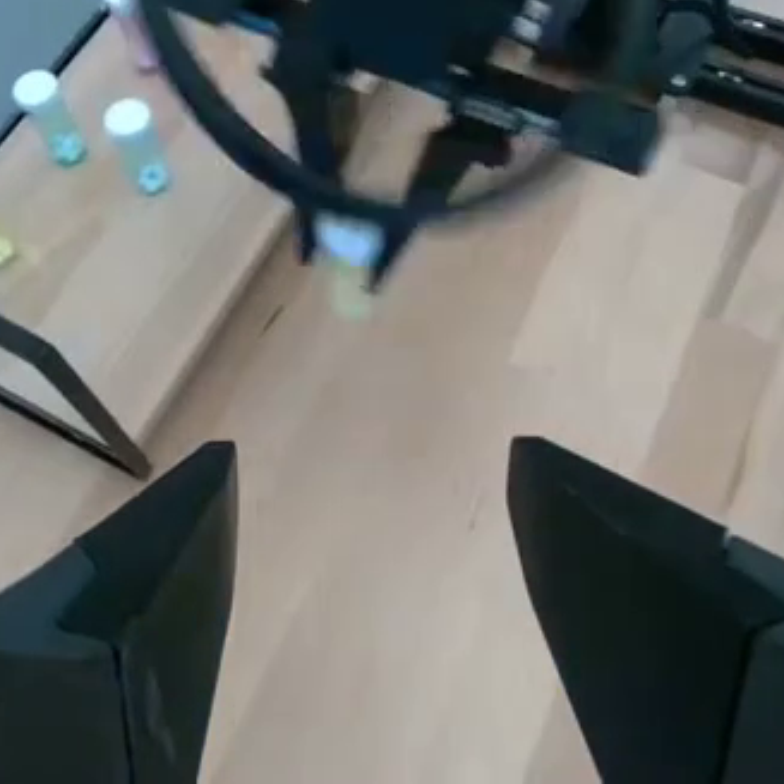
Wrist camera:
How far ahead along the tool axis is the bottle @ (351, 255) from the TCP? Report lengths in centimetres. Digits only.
20.0

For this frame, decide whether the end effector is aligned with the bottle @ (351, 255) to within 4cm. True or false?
True.

